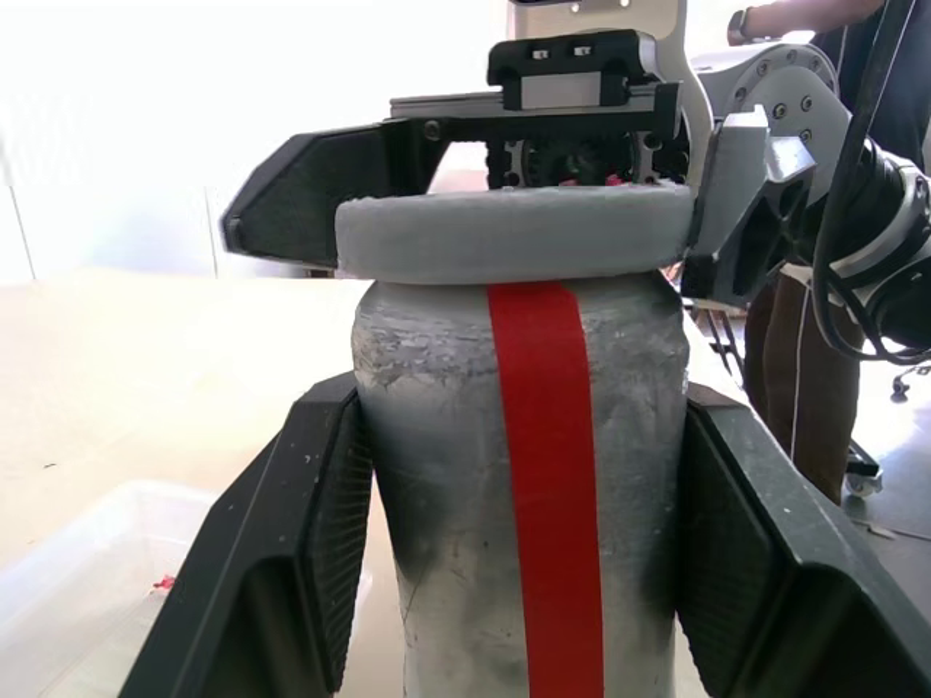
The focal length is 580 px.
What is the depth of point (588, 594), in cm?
7.3
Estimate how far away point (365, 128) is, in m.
0.124
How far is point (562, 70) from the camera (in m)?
0.133
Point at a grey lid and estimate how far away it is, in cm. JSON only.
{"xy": [505, 236], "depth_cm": 6.5}
